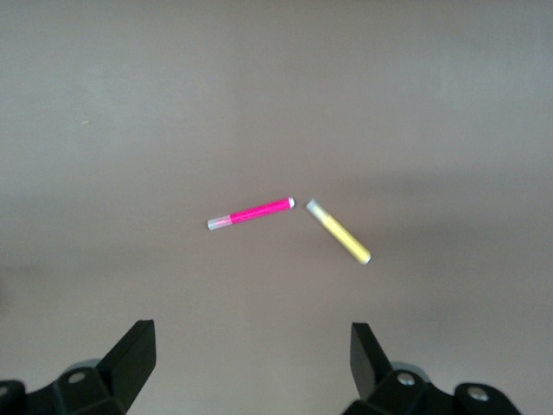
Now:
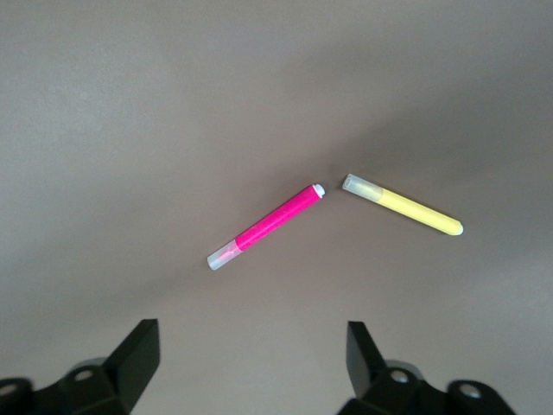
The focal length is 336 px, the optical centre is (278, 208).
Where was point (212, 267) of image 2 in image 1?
[209, 227]
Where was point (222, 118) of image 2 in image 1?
[251, 141]
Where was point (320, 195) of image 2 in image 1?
[291, 206]
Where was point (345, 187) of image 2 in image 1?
[307, 206]
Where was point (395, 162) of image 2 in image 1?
[340, 202]
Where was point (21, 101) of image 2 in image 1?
[145, 90]
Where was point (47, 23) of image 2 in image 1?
[181, 59]
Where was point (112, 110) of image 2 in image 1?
[193, 113]
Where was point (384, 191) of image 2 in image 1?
[329, 216]
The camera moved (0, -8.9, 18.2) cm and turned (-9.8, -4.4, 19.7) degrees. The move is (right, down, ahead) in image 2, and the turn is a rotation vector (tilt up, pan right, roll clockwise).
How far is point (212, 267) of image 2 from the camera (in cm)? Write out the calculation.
Match in image 1: (209, 227)
Lens distortion: small
Corrected for the turn = (209, 227) rotated by (9.8, 4.4, -19.7) degrees = (236, 188)
Parallax in y = 188 - 267 = -79 px
Pixels from centre = 188 - 208 = -20 px
Depth = (focal length × move down - pixels from centre × move ahead) / parallax = (336 × (-8.9) - (-20) × 18.2) / (-79) = (-2990.4 - (-364)) / (-79) = -2626.4 / (-79) = 33.2 cm
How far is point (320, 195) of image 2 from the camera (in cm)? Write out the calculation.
Match in image 1: (291, 206)
Lens distortion: small
Corrected for the turn = (291, 206) rotated by (9.8, 4.4, -19.7) degrees = (306, 140)
Parallax in y = 140 - 195 = -55 px
Pixels from centre = 140 - 208 = -68 px
Depth = (focal length × move down - pixels from centre × move ahead) / parallax = (336 × (-8.9) - (-68) × 18.2) / (-55) = (-2990.4 - (-1237.6)) / (-55) = -1752.8 / (-55) = 31.9 cm
